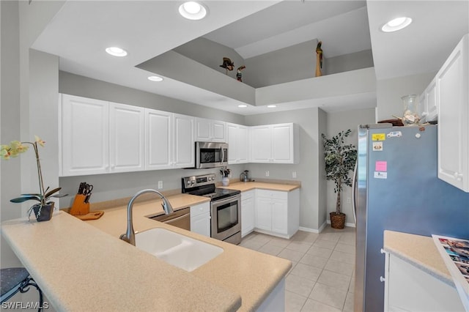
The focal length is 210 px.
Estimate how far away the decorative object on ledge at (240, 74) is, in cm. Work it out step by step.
Endpoints: (243, 65), (239, 81)
True size ~ 32.2 cm
Apparent size = sqrt((243 - 239)**2 + (81 - 65)**2) = 16 px
Depth = focal length * true size / apparent size = 210 * 32.2 / 16 = 422.6 cm
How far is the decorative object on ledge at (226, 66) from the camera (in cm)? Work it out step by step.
Endpoints: (222, 57), (233, 70)
True size ~ 30.1 cm
Apparent size = sqrt((233 - 222)**2 + (70 - 57)**2) = 17 px
Depth = focal length * true size / apparent size = 210 * 30.1 / 17 = 371.8 cm
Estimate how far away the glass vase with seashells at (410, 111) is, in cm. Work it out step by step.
Endpoints: (409, 95), (411, 125)
True size ~ 28.1 cm
Apparent size = sqrt((411 - 409)**2 + (125 - 95)**2) = 30 px
Depth = focal length * true size / apparent size = 210 * 28.1 / 30 = 196.7 cm
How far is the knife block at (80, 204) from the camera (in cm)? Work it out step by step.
Endpoints: (77, 193), (77, 215)
True size ~ 22.9 cm
Apparent size = 215 - 193 = 22 px
Depth = focal length * true size / apparent size = 210 * 22.9 / 22 = 218.6 cm
